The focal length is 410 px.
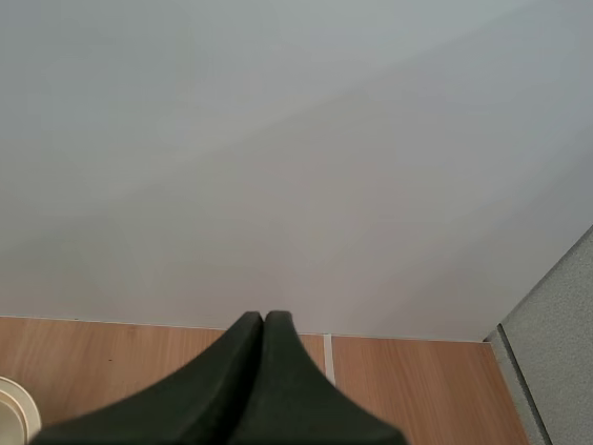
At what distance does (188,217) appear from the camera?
426mm

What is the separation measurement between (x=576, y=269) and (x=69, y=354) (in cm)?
64.4

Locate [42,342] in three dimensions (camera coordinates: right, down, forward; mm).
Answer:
(-329, 155, 539)

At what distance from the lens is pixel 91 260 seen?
1.553ft

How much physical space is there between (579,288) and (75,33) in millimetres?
572

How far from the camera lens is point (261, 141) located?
360mm

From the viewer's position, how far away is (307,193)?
1.327ft

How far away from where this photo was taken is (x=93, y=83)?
0.32m

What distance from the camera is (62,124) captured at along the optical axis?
13.53 inches

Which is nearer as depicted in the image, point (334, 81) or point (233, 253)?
point (334, 81)

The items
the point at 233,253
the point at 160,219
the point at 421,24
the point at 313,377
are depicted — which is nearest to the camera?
the point at 313,377

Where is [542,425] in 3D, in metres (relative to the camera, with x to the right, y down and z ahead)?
(0.324, 0.268, 0.523)

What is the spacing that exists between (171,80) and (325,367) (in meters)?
0.43

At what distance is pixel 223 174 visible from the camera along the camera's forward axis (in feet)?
1.26

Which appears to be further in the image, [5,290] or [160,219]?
[5,290]

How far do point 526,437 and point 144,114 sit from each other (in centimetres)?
61.7

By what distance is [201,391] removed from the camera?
0.219 ft

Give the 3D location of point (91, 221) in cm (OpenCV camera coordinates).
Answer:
(-21.1, -0.1, 42.7)

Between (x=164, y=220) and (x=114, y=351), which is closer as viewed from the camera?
(x=164, y=220)

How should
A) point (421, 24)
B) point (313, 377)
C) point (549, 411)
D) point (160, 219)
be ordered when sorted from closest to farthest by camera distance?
point (313, 377)
point (421, 24)
point (160, 219)
point (549, 411)

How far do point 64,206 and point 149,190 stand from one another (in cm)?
9.1

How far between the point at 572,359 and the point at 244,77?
1.628 ft

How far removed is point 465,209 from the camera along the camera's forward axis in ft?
1.40
